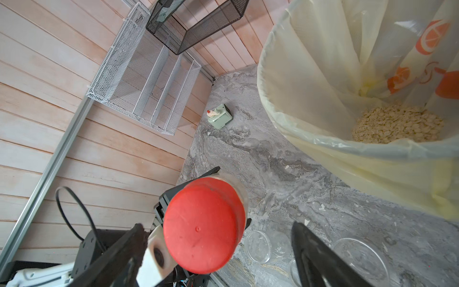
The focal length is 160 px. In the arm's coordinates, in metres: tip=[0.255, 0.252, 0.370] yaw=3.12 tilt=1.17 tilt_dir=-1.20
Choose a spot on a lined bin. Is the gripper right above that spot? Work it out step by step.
Lined bin: at (272, 74)
Spot straight below the gripper: (339, 245)
Error right in the picture ≈ 0.027 m (as if seen from straight overhead; perspective puts the point's pixel left of the landing spot)
Error up in the picture ≈ 0.195 m
Picture right, in the arm's axes = (cos(yaw), sin(yaw)) = (cos(3.12), sin(3.12)) = (-1.000, 0.022)
Picture up, in the arm's axes = (-sin(yaw), cos(yaw)) = (-0.022, -1.000)
Move = error right * picture right + error up * picture up = 0.027 * (-1.000, 0.022) + 0.195 * (-0.022, -1.000) = (-0.031, -0.194) m
Target = tip + move = (0.255, 0.252) + (-0.031, -0.194) = (0.224, 0.058) m
Length of the move = sqrt((-0.031)^2 + (-0.194)^2) = 0.196 m
Lined up (within 0.02 m)? 0.196 >= 0.02, so no
